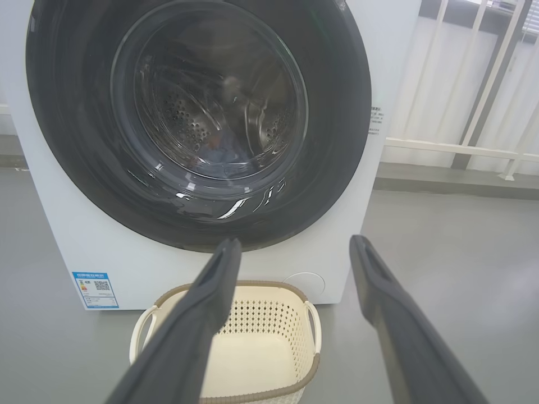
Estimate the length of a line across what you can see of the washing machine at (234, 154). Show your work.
Physical size ~ 54.2 cm
Edge pixels: (25, 154), (379, 154)
Size in the image = 379 - 25 = 354 px
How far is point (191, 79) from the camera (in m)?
0.408
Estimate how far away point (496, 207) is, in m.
1.315
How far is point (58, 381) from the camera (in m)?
0.439
